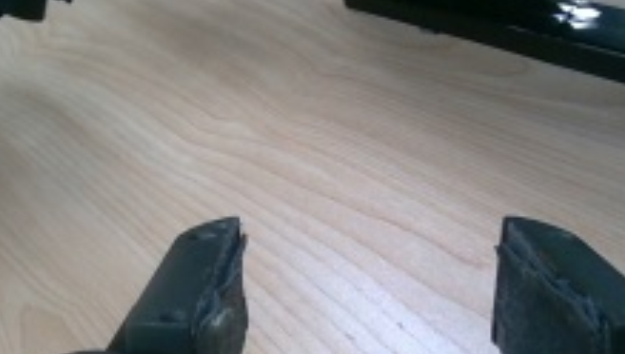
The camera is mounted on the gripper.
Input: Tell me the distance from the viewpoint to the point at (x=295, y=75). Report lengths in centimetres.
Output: about 32.5 centimetres
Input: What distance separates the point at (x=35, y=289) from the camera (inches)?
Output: about 10.8 inches
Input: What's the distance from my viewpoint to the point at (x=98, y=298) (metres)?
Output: about 0.259 metres
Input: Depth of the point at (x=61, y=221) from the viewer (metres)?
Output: about 0.304 metres
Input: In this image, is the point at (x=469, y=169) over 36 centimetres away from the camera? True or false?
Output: false
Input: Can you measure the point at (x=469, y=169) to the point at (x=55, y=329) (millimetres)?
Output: about 181 millimetres
